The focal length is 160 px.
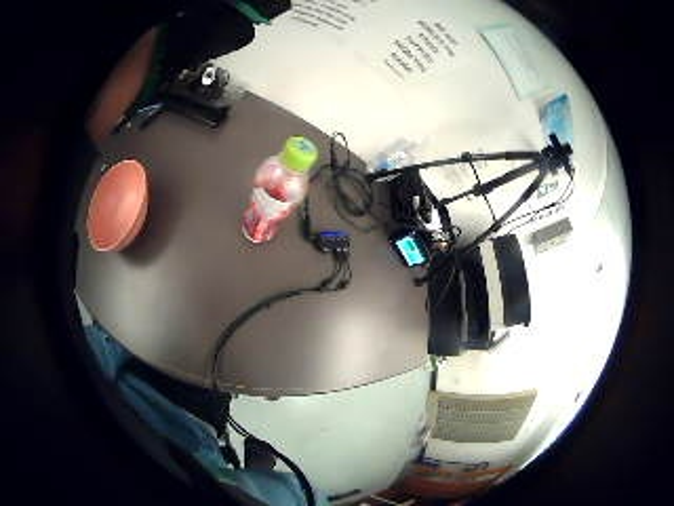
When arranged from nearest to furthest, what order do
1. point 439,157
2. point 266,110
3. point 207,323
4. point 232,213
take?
point 207,323
point 232,213
point 266,110
point 439,157

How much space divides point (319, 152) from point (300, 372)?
21.54 inches

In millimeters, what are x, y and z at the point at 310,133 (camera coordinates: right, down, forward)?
(-100, -349, 436)

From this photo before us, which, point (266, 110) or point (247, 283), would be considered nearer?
point (247, 283)

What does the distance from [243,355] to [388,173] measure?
628mm

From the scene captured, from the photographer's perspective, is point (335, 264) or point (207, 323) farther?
point (335, 264)

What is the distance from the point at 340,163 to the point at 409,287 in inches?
18.50

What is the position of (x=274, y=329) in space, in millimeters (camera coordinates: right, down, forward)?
(-118, 152, 245)

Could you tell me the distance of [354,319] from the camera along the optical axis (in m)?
0.347

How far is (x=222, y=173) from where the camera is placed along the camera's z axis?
25.8cm

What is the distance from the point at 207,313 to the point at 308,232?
243 mm

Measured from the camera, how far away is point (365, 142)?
1.751 feet

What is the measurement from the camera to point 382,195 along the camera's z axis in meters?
0.568

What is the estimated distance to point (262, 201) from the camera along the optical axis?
0.174 metres

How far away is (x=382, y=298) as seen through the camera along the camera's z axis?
1.370 ft

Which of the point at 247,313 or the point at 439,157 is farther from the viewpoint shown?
the point at 439,157

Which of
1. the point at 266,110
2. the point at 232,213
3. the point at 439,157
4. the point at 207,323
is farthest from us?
the point at 439,157

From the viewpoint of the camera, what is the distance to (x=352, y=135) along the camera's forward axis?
51.4 cm

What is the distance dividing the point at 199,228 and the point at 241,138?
0.248 meters

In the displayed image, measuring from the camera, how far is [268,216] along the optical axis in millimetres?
192

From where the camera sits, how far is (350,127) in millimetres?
485

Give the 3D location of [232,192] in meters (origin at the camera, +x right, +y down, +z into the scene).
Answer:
(-0.215, -0.100, 0.265)

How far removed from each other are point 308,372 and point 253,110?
669 millimetres
